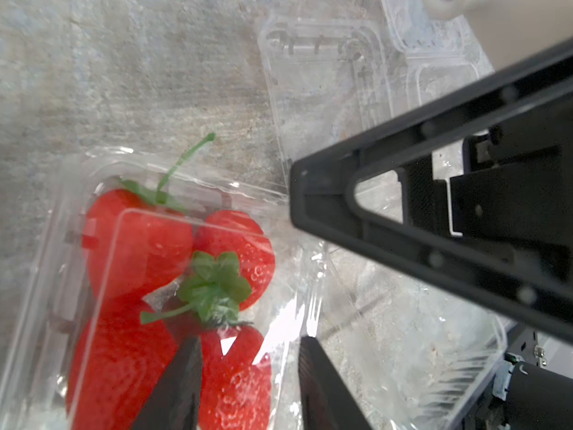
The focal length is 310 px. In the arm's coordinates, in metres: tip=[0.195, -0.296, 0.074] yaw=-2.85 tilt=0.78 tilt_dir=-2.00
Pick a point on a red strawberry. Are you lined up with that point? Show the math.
Red strawberry: at (132, 348)
Where the gripper would land if it went straight down: (213, 321)
Error right in the image ≈ -0.028 m
Error up in the image ≈ -0.003 m
Image right, in the arm's axes = (cos(yaw), sin(yaw)) = (cos(-2.85), sin(-2.85)) = (-0.958, -0.287)
Image up, in the arm's axes = (-sin(yaw), cos(yaw)) = (0.287, -0.958)
Move = error right * image right + error up * image up = -0.028 * (-0.958, -0.287) + (-0.003) * (0.287, -0.958) = (0.026, 0.011) m
Goal = tip + move = (0.195, -0.296) + (0.026, 0.011) = (0.221, -0.285) m
Length of the move = sqrt(0.026^2 + 0.011^2) = 0.028 m
Lined up (within 0.02 m)? 0.028 >= 0.02, so no
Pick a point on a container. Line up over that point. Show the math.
Container: at (83, 182)
Where the gripper would land if it went straight down: (213, 321)
Error right in the image ≈ -0.042 m
Error up in the image ≈ 0.049 m
Image right, in the arm's axes = (cos(yaw), sin(yaw)) = (cos(-2.85), sin(-2.85)) = (-0.958, -0.287)
Image up, in the arm's axes = (-sin(yaw), cos(yaw)) = (0.287, -0.958)
Move = error right * image right + error up * image up = -0.042 * (-0.958, -0.287) + 0.049 * (0.287, -0.958) = (0.054, -0.035) m
Goal = tip + move = (0.195, -0.296) + (0.054, -0.035) = (0.249, -0.331) m
Length of the move = sqrt(0.054^2 + (-0.035)^2) = 0.064 m
Already lined up (within 0.02 m)? 0.064 >= 0.02, so no
